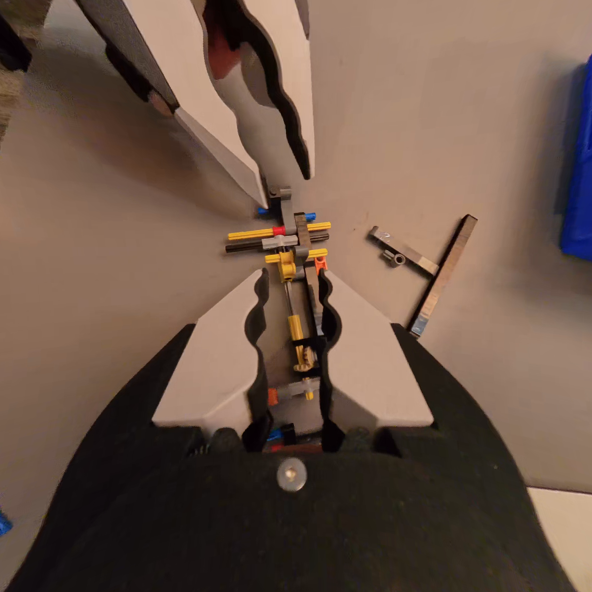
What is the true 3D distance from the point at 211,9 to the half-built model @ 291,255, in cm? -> 13.2
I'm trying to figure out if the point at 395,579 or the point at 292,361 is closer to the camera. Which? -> point at 395,579
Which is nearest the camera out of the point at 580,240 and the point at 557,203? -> point at 580,240
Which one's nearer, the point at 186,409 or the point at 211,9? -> point at 186,409
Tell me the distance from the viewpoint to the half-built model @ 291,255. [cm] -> 15.9
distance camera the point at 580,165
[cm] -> 19.0
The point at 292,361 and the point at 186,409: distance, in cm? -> 11.2
